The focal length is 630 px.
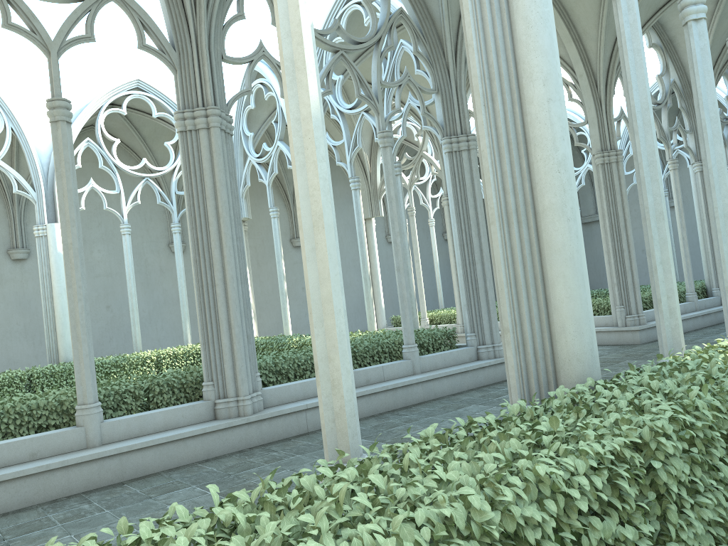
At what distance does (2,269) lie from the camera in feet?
57.1

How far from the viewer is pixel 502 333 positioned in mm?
4289

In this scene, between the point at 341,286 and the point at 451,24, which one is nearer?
the point at 341,286

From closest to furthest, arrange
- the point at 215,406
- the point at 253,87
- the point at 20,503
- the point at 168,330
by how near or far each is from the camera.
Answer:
the point at 20,503 → the point at 215,406 → the point at 253,87 → the point at 168,330

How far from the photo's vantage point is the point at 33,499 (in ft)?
19.4

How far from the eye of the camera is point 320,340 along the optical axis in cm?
301

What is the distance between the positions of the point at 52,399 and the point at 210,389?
168 centimetres

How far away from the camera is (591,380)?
3.53 metres

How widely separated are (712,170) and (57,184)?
6562 millimetres

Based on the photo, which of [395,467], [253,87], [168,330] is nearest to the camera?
[395,467]

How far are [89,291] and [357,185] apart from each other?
10.2 meters

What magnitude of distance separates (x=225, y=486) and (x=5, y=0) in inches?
216

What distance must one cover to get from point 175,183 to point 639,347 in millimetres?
11686

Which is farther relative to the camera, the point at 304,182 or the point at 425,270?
the point at 425,270

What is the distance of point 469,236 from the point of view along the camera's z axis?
10.4m

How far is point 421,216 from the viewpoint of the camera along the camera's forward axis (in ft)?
90.2

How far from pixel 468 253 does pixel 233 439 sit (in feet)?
16.5

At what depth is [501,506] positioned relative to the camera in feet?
6.91

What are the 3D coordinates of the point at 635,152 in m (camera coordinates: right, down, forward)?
(2.24, -1.00, 5.21)

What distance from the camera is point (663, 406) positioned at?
9.34 feet

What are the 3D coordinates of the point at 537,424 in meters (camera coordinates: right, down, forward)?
(0.80, 0.70, 2.90)

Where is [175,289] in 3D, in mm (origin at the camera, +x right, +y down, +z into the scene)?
(-6081, 540, 20387)
